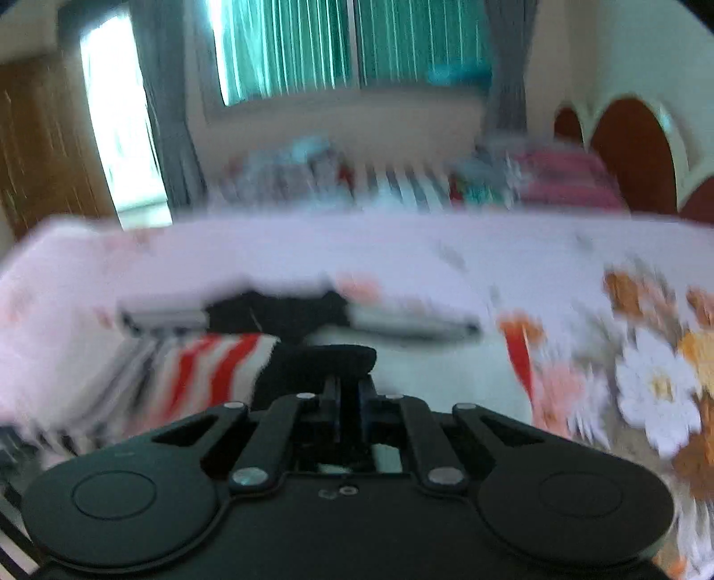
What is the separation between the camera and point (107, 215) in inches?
79.10

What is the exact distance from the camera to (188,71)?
1.41 meters

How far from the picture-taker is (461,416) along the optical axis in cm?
8.2

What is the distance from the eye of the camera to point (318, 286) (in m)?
0.37

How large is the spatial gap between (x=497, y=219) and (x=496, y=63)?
4.924 feet

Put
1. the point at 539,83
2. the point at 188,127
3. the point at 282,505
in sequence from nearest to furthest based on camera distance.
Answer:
the point at 282,505
the point at 539,83
the point at 188,127

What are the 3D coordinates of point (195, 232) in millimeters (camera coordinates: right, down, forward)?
(-268, -121, 514)

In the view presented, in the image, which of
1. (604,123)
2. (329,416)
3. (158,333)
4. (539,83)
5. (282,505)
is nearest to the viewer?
(282,505)

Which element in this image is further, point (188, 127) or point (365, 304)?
point (188, 127)

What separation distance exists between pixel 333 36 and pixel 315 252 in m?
2.58

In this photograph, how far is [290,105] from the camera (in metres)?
1.57

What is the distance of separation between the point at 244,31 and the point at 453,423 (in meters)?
3.44

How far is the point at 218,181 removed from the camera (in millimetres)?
1795

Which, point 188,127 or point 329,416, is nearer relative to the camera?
point 329,416

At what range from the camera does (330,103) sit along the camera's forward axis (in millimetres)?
1560

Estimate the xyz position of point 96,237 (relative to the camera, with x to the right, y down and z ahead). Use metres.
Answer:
(-0.541, -0.140, 0.539)

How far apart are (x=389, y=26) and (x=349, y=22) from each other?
0.33 m

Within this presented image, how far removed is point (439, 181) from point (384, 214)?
46.21 inches

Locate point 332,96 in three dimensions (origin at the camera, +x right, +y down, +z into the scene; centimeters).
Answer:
(-10.8, -112.5, 154.6)

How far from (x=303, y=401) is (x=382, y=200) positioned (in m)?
1.33

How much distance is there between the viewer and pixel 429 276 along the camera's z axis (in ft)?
1.24

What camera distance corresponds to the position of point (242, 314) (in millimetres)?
337

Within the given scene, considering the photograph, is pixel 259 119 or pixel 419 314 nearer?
pixel 419 314
